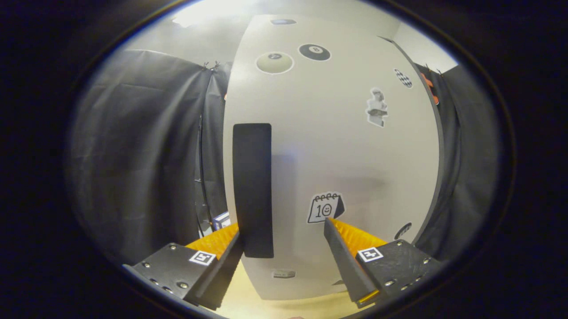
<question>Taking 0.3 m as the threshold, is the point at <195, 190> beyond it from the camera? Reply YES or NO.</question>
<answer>YES.</answer>
